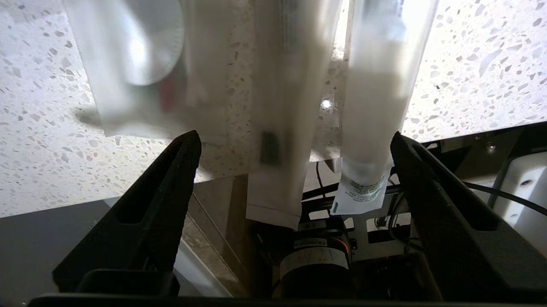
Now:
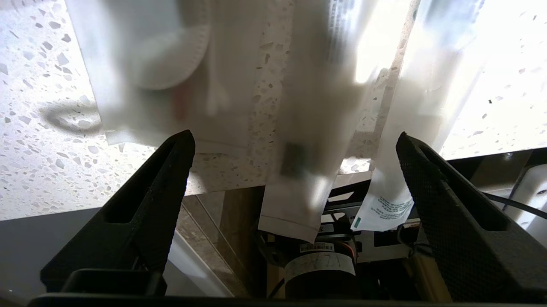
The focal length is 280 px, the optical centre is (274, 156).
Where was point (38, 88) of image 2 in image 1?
[46, 88]
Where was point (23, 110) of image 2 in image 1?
[33, 108]
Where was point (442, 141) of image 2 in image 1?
[401, 125]
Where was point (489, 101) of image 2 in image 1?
[437, 87]
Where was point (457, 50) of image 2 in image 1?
[396, 42]
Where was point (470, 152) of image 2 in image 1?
[431, 136]
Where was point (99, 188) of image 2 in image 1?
[100, 181]
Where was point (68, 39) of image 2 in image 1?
[70, 45]
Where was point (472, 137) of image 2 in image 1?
[429, 121]
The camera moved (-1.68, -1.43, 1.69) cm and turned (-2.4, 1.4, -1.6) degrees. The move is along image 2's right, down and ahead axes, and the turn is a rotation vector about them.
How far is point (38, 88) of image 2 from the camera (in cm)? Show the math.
Same point in image 1: (46, 88)
Lens distortion: small
Corrected for the turn = (46, 88) rotated by (2.4, -1.4, 1.6) degrees = (34, 67)
Disparity in y = 67 - 88 = -21 px
Pixels from centre = 67 - 156 = -89 px
Depth = (focal length · move down - pixels from centre · move ahead) / disparity = (280 · (-1.43) - (-89) · 1.69) / (-21) = (-400.4 - (-150.41)) / (-21) = -249.99 / (-21) = 11.9 cm
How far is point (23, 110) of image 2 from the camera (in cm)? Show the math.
Same point in image 1: (33, 108)
Lens distortion: small
Corrected for the turn = (33, 108) rotated by (2.4, -1.4, 1.6) degrees = (20, 88)
Disparity in y = 88 - 110 = -22 px
Pixels from centre = 88 - 156 = -68 px
Depth = (focal length · move down - pixels from centre · move ahead) / disparity = (280 · (-1.43) - (-68) · 1.69) / (-22) = (-400.4 - (-114.92)) / (-22) = -285.48 / (-22) = 13.0 cm
